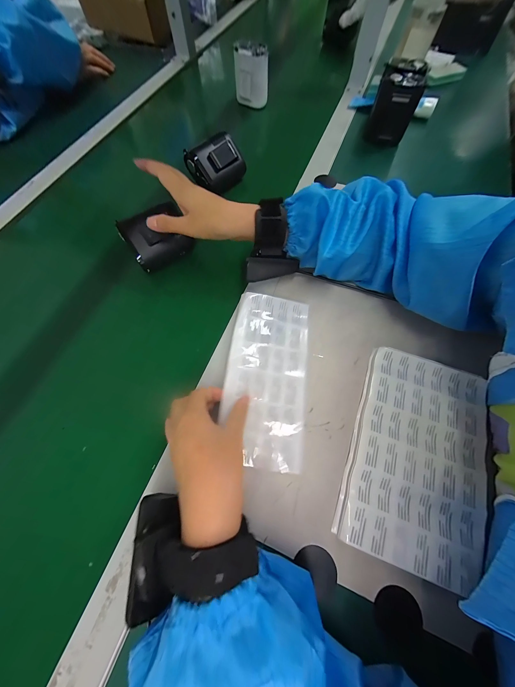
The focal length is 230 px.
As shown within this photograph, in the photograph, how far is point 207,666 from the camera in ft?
0.388

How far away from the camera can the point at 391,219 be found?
260 millimetres

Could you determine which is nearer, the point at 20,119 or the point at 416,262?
the point at 416,262

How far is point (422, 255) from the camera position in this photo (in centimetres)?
23.3

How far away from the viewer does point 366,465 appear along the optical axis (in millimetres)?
224

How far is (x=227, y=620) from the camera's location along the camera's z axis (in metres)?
0.127

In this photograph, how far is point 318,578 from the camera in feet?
0.659

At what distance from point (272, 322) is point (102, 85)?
0.859m

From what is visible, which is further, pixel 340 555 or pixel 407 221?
pixel 407 221

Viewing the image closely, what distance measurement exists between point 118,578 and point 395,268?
1.338 feet

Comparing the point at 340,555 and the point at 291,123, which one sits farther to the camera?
the point at 291,123

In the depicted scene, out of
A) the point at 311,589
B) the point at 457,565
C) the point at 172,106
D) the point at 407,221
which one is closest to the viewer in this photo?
the point at 311,589

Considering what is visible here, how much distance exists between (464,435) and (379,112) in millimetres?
519

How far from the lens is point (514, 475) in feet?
0.627

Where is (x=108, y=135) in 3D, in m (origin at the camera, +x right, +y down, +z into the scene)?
(-0.442, -0.618, 0.690)

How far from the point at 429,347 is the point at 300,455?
20.4 centimetres

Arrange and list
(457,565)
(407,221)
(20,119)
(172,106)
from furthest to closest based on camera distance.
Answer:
1. (172,106)
2. (20,119)
3. (407,221)
4. (457,565)

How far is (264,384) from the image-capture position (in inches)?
10.11

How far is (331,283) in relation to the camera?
31.7 cm

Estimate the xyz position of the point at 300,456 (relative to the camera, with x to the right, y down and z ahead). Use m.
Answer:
(0.044, 0.115, 0.236)

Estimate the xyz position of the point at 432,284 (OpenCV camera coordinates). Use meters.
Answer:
(0.177, -0.060, 0.236)

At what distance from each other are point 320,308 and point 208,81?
1.071 metres

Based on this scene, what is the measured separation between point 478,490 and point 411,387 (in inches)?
4.07
